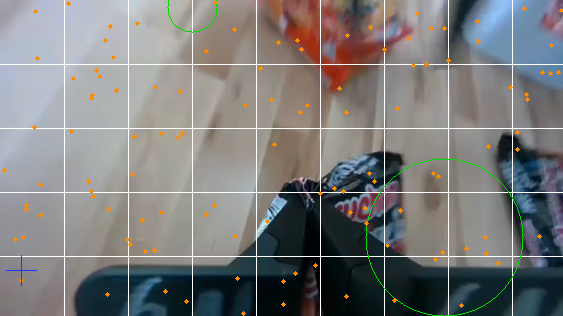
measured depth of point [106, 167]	6 inches
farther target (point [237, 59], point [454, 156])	point [454, 156]
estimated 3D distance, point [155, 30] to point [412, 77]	10 inches
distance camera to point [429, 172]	10 inches
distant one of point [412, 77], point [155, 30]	point [412, 77]
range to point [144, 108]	7 inches
